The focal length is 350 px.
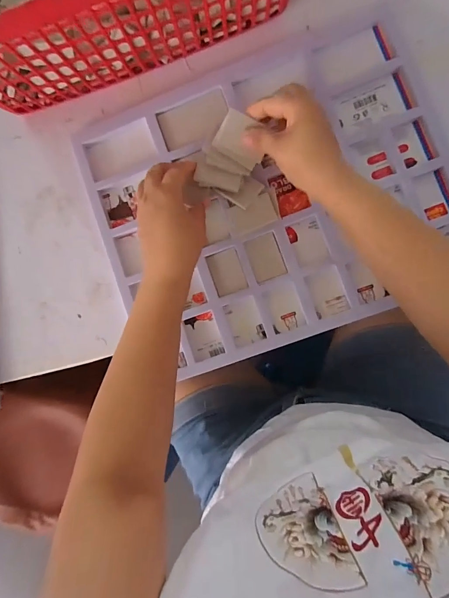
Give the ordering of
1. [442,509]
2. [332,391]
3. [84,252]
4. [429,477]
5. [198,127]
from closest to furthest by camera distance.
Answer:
[442,509]
[429,477]
[198,127]
[84,252]
[332,391]

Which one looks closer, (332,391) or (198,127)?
(198,127)

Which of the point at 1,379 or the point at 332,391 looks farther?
the point at 332,391

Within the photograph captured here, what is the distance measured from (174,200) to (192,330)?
0.169 meters

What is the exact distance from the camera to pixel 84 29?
34.9 cm

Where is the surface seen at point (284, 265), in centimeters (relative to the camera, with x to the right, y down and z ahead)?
(7.3, -4.0, 41.6)

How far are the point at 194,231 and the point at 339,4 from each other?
367 mm

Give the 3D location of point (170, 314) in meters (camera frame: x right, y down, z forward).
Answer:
(-0.052, 0.015, 0.337)

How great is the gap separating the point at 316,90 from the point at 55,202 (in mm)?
370

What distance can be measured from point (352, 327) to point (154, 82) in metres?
0.441

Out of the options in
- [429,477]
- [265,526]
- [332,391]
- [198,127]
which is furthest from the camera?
[332,391]

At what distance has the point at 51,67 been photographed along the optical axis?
0.390m

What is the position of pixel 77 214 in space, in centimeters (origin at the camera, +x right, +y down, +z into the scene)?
(-19.7, -11.4, 46.4)

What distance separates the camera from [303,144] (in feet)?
1.061

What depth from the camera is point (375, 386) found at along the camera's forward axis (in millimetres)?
497

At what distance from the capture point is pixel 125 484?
27.5 centimetres

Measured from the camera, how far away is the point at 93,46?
380 mm

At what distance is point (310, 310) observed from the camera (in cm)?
40.7

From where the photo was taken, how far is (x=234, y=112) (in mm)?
355

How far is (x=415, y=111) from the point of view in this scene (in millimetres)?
409

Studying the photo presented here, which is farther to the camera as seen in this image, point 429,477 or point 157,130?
point 157,130

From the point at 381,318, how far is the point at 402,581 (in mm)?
360

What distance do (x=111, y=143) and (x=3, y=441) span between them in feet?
1.984
